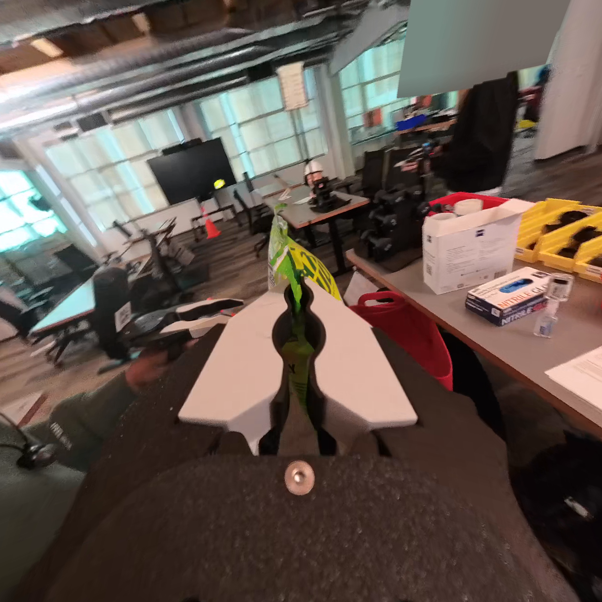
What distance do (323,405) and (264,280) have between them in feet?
10.591

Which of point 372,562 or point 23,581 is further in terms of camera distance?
point 23,581

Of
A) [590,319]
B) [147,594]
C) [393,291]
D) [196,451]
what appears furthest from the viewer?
[393,291]

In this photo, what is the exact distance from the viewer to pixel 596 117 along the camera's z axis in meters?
3.564

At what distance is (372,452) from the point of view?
2.22 inches

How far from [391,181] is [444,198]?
1.497 meters

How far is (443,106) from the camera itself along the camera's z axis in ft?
11.259

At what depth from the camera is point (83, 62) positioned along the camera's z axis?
3.495 metres

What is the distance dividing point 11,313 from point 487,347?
406.2cm

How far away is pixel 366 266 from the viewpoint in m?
1.177

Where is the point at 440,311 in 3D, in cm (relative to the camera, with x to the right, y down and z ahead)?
(44.5, 3.3, 80.5)

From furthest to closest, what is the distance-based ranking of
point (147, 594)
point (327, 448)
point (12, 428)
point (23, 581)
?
point (327, 448) → point (12, 428) → point (23, 581) → point (147, 594)

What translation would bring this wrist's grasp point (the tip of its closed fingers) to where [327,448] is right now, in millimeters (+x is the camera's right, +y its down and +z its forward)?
(59, 343, 409)

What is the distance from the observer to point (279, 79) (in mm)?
2364

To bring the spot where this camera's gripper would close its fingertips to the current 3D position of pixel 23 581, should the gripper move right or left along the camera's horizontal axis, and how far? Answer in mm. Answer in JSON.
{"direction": "left", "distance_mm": 193}

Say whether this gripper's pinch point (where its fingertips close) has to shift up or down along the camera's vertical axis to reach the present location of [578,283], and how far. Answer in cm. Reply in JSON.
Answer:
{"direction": "up", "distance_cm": 3.7}

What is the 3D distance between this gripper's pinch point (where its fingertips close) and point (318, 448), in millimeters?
1422

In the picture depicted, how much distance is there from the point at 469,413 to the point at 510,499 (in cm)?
1.9

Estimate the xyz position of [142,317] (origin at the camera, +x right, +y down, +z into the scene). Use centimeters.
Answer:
(-23.4, 2.5, 37.4)

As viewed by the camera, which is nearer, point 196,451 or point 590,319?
point 196,451

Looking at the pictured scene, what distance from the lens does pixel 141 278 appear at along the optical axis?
102.41 inches

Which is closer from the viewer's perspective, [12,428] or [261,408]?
[261,408]

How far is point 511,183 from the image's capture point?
362.3 centimetres

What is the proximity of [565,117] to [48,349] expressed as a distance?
25.293ft

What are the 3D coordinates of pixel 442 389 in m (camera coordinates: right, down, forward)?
(0.040, 0.025, 0.072)

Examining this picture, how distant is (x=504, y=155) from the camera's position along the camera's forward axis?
5.204ft

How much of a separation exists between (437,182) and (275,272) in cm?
508.0
